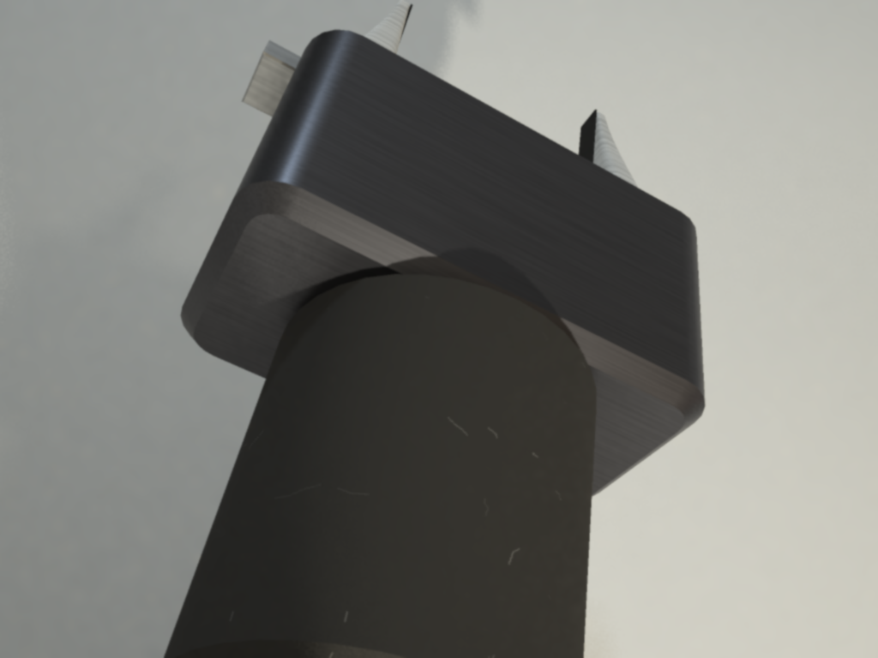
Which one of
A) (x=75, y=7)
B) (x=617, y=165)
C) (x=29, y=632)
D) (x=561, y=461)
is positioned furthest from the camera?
(x=75, y=7)

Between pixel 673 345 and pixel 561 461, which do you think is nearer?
pixel 561 461

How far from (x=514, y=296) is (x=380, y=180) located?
0.110 feet

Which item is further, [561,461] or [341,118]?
[341,118]

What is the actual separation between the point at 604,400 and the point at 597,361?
0.036 ft

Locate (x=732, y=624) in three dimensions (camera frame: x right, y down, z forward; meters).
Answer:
(0.096, 0.097, 0.305)

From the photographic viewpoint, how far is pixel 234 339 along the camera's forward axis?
0.630ft

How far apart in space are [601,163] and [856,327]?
19.1cm

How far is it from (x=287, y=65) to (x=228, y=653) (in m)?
0.138

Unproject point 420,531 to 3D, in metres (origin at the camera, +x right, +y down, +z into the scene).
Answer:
(-0.003, 0.029, 0.131)

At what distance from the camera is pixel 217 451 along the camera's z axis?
352mm

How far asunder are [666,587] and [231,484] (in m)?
0.204

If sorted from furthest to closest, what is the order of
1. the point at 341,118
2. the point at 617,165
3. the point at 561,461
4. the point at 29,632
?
the point at 29,632
the point at 617,165
the point at 341,118
the point at 561,461

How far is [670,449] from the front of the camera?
0.349 m

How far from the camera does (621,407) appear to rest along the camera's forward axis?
18.9 cm

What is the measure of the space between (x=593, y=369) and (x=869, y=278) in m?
0.275

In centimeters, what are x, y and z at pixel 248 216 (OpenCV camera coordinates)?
(-3.4, -2.0, 16.7)

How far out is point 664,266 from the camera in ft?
0.672

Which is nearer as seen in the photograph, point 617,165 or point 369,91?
point 369,91

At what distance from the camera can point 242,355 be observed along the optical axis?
196 mm

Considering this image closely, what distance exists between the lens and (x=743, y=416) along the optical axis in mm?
358

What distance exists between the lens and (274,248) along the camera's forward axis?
6.73 inches

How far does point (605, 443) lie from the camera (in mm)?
198
